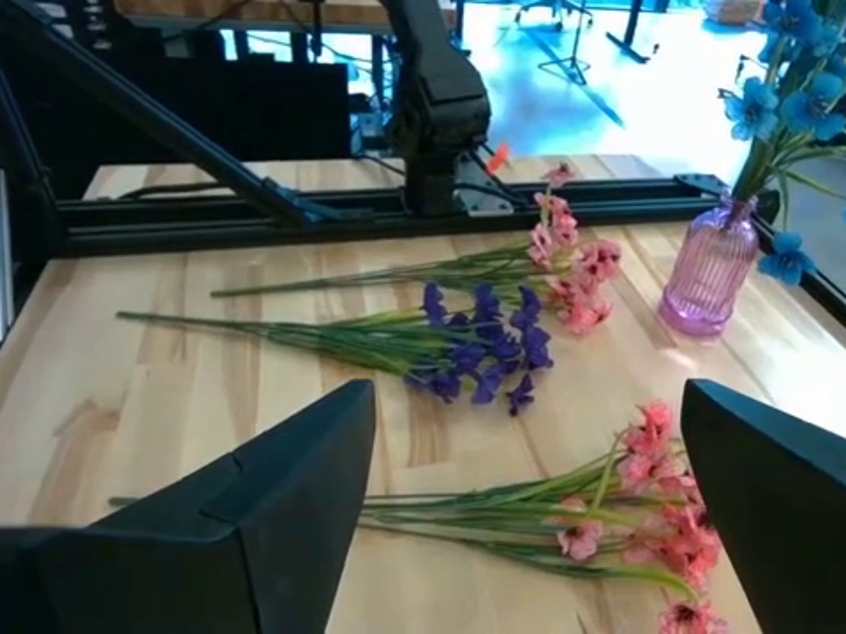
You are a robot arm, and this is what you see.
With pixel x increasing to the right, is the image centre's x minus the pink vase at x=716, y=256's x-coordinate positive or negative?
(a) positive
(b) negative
(b)
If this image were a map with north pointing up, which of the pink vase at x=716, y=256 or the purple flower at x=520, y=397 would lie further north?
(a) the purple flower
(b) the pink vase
(b)
